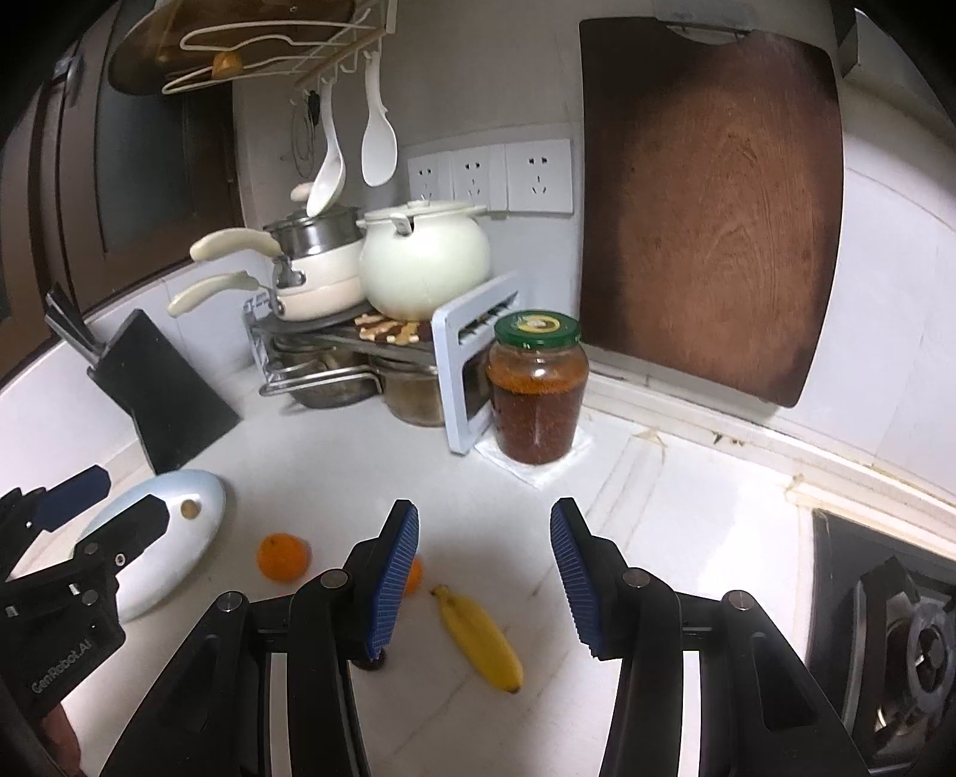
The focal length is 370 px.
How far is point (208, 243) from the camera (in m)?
0.27
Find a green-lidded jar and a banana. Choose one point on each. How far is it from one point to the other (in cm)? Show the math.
Green-lidded jar: at (536, 389), depth ≈ 32.6 cm
Banana: at (478, 637), depth ≈ 21.5 cm
Gap across the image ≈ 17.9 cm
Depth gap = 32.6 - 21.5 = 11.1 cm
Straight-line distance = √(gap across the image² + depth gap²) = √(17.9² + 11.1²) = 21.1 cm
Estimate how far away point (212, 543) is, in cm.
29.9
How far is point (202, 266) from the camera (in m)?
0.43
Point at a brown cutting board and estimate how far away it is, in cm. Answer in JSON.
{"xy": [711, 204], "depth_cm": 25.1}
